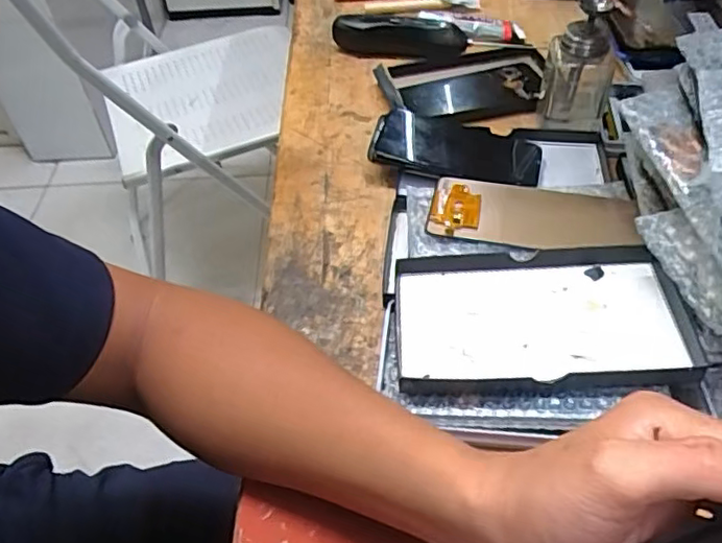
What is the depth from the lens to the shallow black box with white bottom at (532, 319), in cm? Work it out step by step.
Edges: (396, 329), (689, 313)
Actual size across the line of sight ≈ 19.2 cm
Apparent size = √((689 − 396)² + (329 − 313)²) = 293 px
Focal length ≈ 630 px
Depth = focal length × actual size / apparent size = 630 × 19.2 / 293 = 41.3 cm
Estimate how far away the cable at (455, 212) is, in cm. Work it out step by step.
Edges: (429, 211), (480, 210)
Actual size across the line of sight ≈ 4.0 cm
Apparent size = √((480 − 429)² + (211 − 210)²) = 51 px
Depth = focal length × actual size / apparent size = 630 × 4.0 / 51 = 49.4 cm
